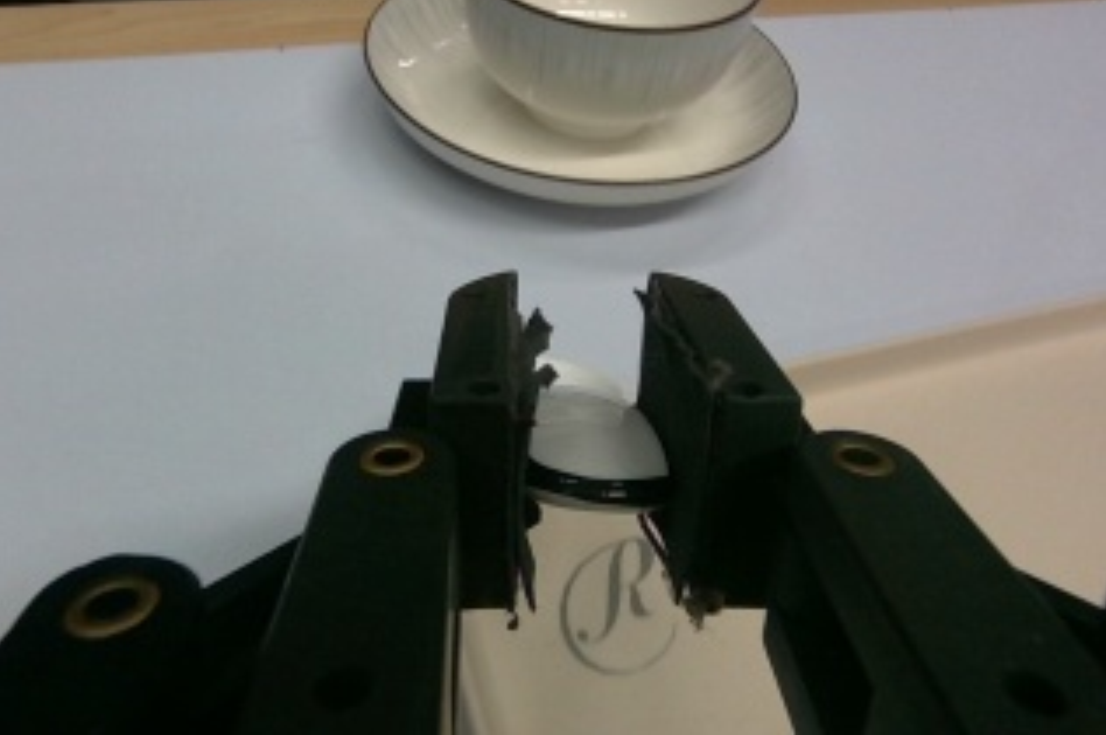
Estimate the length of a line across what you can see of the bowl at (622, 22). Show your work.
Real size ~ 10.1 cm
Endpoints: (467, 22), (750, 22)
Apparent size = 750 - 467 = 283 px
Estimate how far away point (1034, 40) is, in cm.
44.2
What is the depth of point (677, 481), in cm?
8.7
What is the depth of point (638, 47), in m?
0.252
